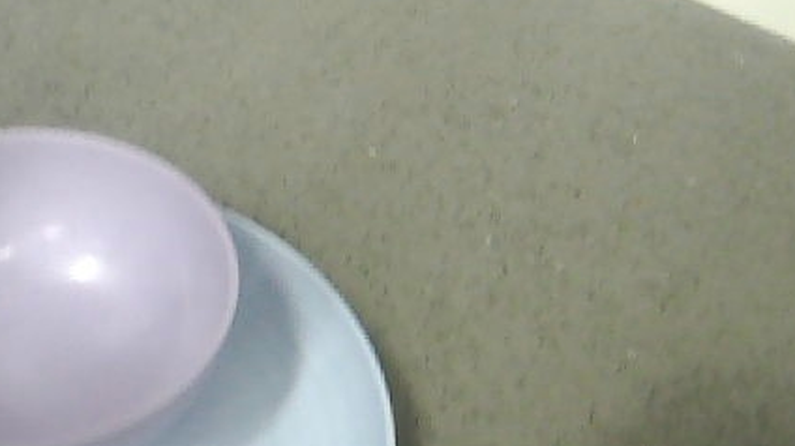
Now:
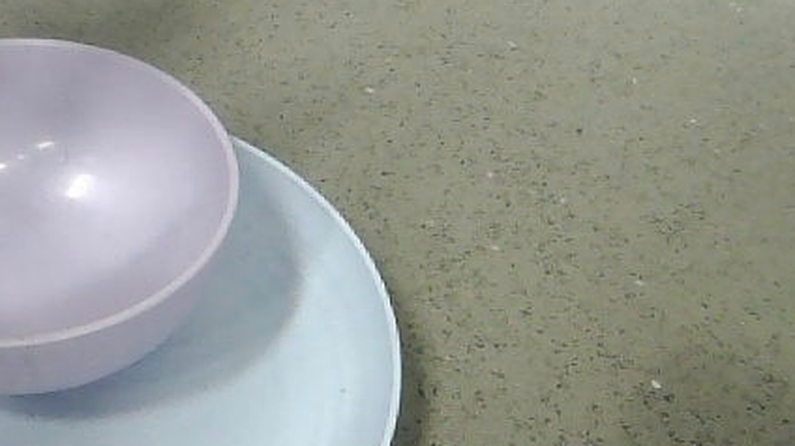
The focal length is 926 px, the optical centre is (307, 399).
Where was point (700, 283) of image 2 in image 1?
[692, 351]
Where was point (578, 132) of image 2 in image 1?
[577, 193]
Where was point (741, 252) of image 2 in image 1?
[734, 318]
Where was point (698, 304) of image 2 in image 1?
[690, 373]
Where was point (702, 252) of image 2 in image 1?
[695, 318]
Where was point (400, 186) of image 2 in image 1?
[400, 252]
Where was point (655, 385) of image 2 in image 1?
out of view
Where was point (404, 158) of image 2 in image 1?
[404, 222]
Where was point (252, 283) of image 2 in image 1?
[253, 358]
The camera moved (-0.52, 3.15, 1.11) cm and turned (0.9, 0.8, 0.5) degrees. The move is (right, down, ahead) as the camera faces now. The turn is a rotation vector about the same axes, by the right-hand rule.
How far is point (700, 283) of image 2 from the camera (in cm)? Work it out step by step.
In image 1: (692, 351)
Lens distortion: small
With the camera's turn undone = (692, 351) rotated by (-0.9, -0.8, -0.5) degrees = (676, 363)
Shift in y = 363 − 283 = 80 px
Pixels from centre = 363 − 399 = -36 px
Depth = (focal length × move down − pixels from centre × move ahead) / shift = (926 × 3.15 − (-36) × 1.11) / 80 = (2916.9 − (-39.96)) / 80 = 2956.86 / 80 = 37.0 cm
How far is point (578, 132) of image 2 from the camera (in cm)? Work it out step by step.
In image 1: (577, 193)
Lens distortion: small
With the camera's turn undone = (577, 193) rotated by (-0.9, -0.8, -0.5) degrees = (560, 207)
Shift in y = 207 − 132 = 75 px
Pixels from centre = 207 − 399 = -192 px
Depth = (focal length × move down − pixels from centre × move ahead) / shift = (926 × 3.15 − (-192) × 1.11) / 75 = (2916.9 − (-213.12)) / 75 = 3130.02 / 75 = 41.7 cm
